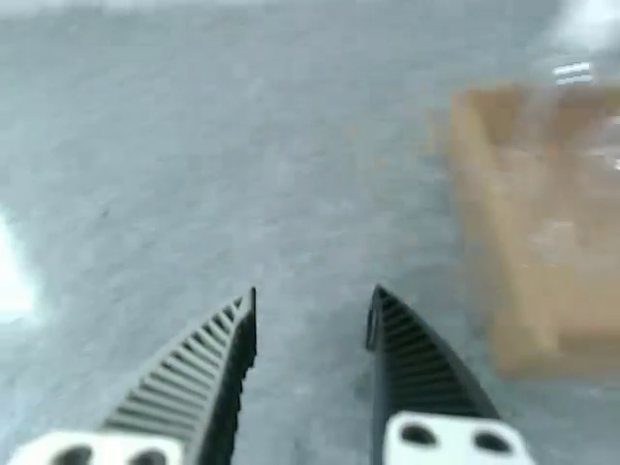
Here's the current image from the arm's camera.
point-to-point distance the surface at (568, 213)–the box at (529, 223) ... 0.022 m
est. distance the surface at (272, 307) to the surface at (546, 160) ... 0.176 m
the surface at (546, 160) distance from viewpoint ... 0.251 m
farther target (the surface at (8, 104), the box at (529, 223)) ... the surface at (8, 104)
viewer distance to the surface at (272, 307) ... 0.223 m
